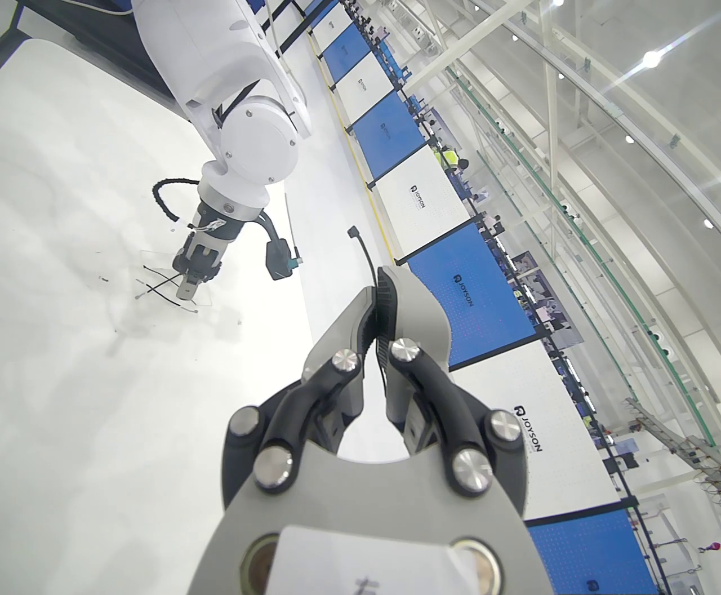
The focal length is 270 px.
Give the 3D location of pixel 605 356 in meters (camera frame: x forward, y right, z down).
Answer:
(4.124, 3.729, 1.069)

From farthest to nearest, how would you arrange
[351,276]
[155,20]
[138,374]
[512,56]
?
[512,56] → [351,276] → [138,374] → [155,20]

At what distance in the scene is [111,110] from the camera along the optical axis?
0.467 meters

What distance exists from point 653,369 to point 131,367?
19.632 feet

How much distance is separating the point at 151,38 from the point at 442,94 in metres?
6.598

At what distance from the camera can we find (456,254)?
3.337 metres

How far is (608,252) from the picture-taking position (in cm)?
445.1

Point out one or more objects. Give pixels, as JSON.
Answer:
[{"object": "held zip tie", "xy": [354, 233]}]

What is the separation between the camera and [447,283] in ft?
10.856

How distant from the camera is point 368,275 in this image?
2949 millimetres

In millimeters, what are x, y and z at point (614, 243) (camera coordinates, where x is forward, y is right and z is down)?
(4424, 4165, -775)

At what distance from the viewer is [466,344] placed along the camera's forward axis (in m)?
2.981

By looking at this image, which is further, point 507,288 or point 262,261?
point 507,288

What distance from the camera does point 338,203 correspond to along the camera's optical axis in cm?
325.4

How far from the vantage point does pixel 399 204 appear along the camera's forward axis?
4092 millimetres

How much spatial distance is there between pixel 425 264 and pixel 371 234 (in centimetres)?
81.7

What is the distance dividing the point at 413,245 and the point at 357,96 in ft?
10.928

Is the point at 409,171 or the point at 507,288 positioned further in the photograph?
the point at 409,171
